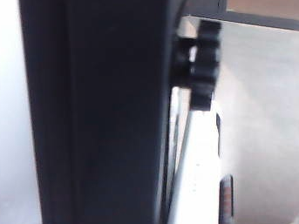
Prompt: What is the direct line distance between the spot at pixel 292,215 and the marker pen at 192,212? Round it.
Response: 48 inches.

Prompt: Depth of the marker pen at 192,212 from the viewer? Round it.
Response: 5 inches.

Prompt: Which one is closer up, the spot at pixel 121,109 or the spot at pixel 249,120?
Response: The spot at pixel 121,109.

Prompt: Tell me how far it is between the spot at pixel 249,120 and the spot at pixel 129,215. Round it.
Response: 63 inches.

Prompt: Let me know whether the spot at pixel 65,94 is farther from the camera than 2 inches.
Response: Yes.

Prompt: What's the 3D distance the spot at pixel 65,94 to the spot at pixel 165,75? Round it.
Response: 1 inch.

